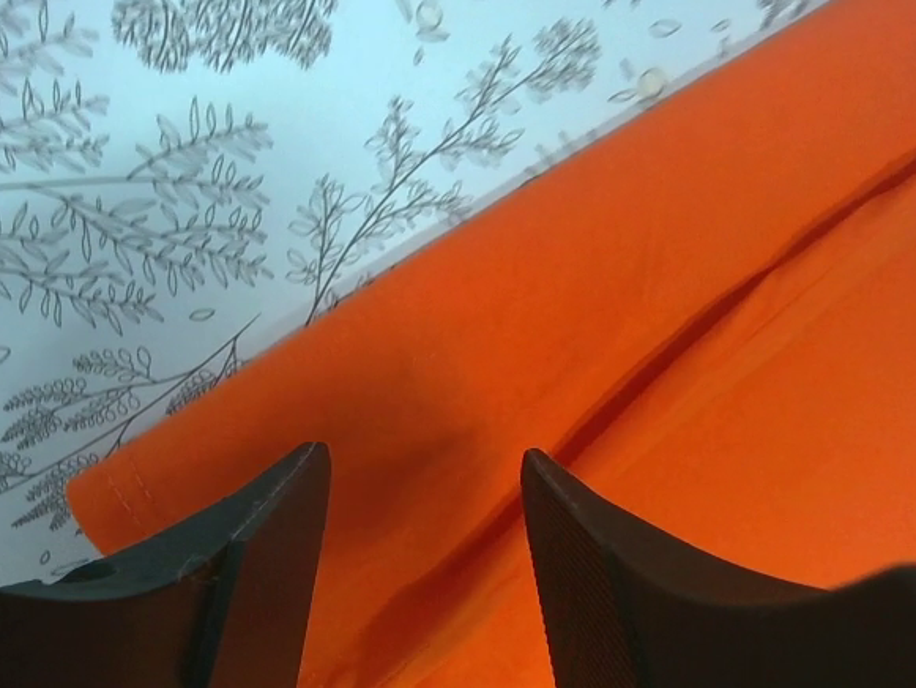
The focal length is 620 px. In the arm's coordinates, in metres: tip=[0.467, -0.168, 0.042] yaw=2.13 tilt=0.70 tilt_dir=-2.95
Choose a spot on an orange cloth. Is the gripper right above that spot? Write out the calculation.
Orange cloth: pixel (696, 316)
Going straight down, the gripper lands at: (408, 444)
Gap right in the picture: about 0.086 m
Gap up in the picture: about 0.030 m
Picture right, in the arm's axes = (cos(yaw), sin(yaw)) = (cos(2.13), sin(2.13)) = (-0.531, 0.848)
Picture up, in the arm's axes = (-sin(yaw), cos(yaw)) = (-0.848, -0.531)
Move = gap right * picture right + gap up * picture up = 0.086 * (-0.531, 0.848) + 0.030 * (-0.848, -0.531) = (-0.071, 0.057) m
Goal = tip + move = (0.467, -0.168) + (-0.071, 0.057) = (0.396, -0.111) m
Length of the move = sqrt((-0.071)^2 + 0.057^2) = 0.091 m
Lined up (within 0.02 m)? 0.091 >= 0.02, so no
